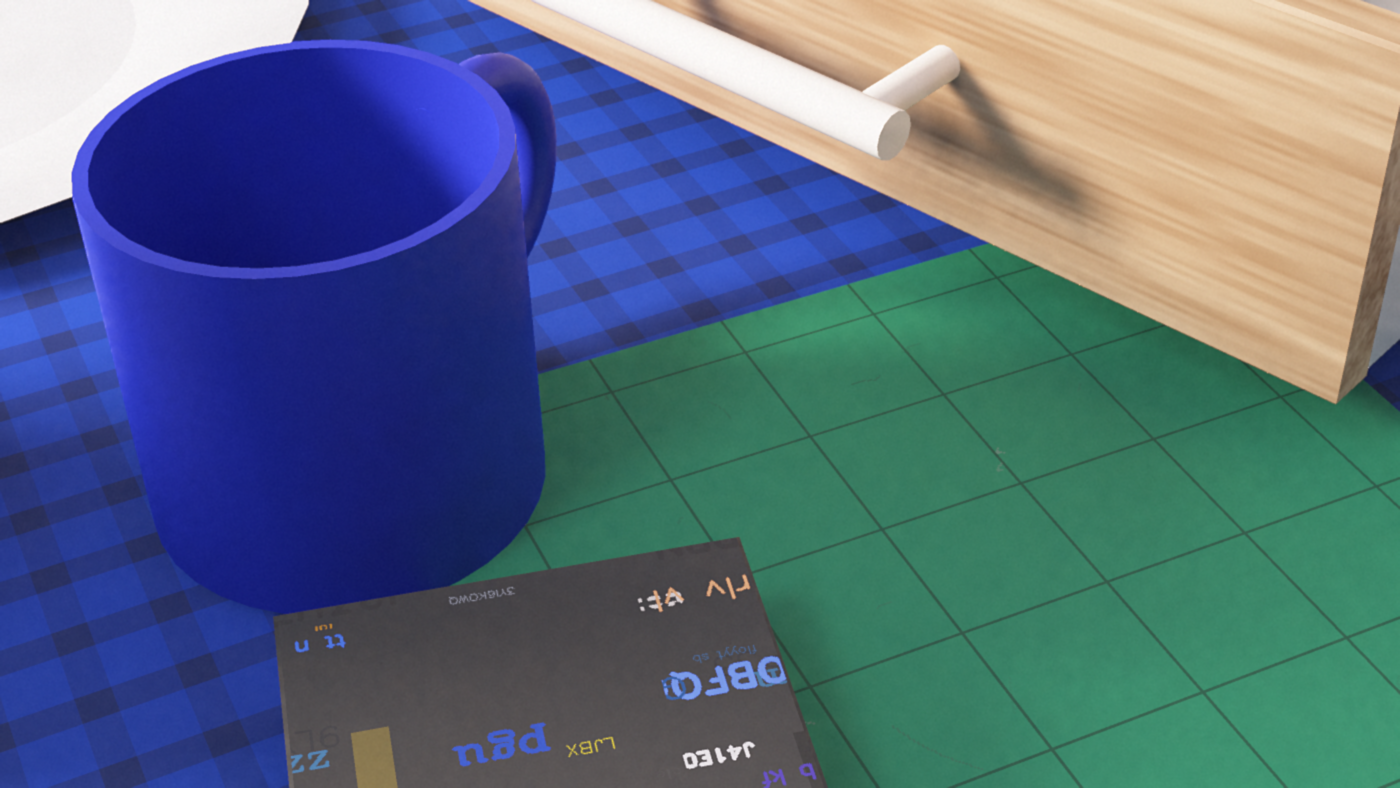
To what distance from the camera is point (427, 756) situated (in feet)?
1.149

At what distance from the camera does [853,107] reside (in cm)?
43.1

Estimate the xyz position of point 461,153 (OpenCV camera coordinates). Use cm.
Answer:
(-4.8, -4.8, 42.5)

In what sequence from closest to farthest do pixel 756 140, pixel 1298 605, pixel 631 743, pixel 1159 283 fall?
pixel 631 743 → pixel 1298 605 → pixel 1159 283 → pixel 756 140

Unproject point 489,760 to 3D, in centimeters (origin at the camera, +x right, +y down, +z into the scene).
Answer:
(-3.5, 6.0, 34.9)

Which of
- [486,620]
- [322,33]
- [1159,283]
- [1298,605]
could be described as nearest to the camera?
[486,620]

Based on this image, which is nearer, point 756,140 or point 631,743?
point 631,743

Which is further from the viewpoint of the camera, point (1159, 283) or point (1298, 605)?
point (1159, 283)

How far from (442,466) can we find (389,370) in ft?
0.090

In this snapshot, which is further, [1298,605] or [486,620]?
[1298,605]

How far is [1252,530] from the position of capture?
42.4cm

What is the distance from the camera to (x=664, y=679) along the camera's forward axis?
0.363m

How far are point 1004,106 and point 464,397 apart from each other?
135 millimetres

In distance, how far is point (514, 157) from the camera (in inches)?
15.41

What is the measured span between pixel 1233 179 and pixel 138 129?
0.213 meters

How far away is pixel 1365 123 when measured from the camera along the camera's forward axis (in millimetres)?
387

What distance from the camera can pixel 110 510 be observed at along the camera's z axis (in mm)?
438

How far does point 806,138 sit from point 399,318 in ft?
0.498

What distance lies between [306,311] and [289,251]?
8.8cm

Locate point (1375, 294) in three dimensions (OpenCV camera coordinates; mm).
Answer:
(132, -19, 414)

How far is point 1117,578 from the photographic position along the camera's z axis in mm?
415

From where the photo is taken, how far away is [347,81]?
427 mm

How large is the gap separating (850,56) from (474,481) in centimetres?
13.6
